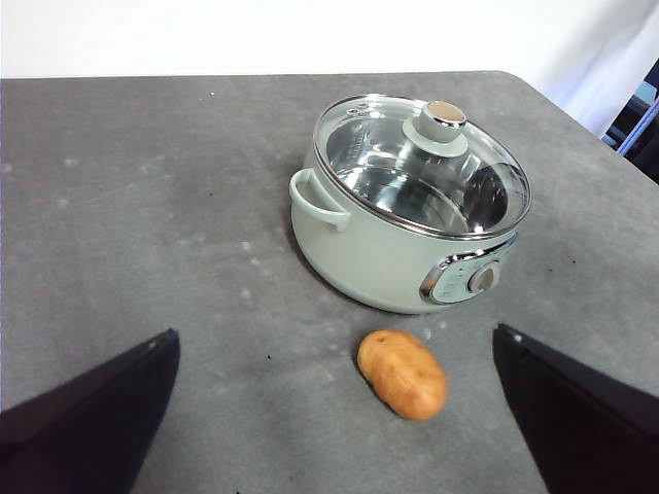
<question>If the ratio of the length of the potato to the length of the lid were reported as less than 1, would that be an error?</question>
<answer>no</answer>
<question>If a loop walks image rows from top to bottom, which of the lid or the potato does it hit first?</question>
<answer>the lid</answer>
<question>Claim one: the potato is longer than the lid. Claim two: the potato is shorter than the lid. Which one can be rejected, claim one or claim two?</question>
<answer>claim one</answer>
